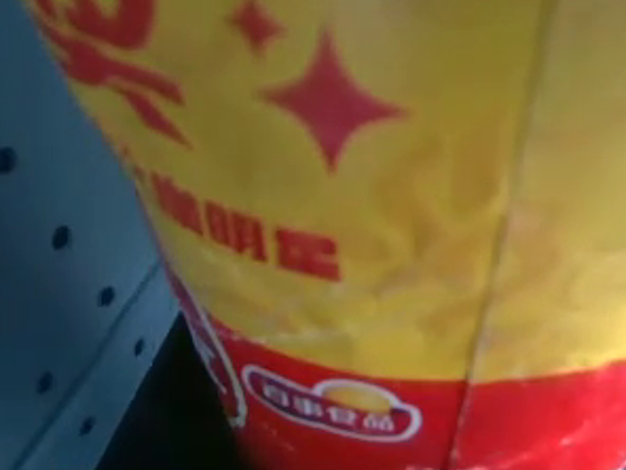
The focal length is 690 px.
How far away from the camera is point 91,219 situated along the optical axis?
159 mm

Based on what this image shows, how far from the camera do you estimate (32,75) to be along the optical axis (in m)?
0.13

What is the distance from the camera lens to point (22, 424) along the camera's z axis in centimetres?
15.6

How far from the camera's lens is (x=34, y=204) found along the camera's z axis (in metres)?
0.14

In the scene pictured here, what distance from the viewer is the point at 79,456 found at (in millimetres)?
177

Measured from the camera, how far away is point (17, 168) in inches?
5.34

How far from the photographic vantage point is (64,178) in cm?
14.8

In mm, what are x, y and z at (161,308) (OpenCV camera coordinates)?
(-42, 20, 195)

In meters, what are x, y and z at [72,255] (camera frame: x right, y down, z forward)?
(-0.053, 0.005, 0.156)

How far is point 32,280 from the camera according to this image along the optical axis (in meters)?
0.15

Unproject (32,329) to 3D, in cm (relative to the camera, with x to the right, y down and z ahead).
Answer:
(-6.0, 2.0, 15.1)

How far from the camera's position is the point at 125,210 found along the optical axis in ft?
0.55
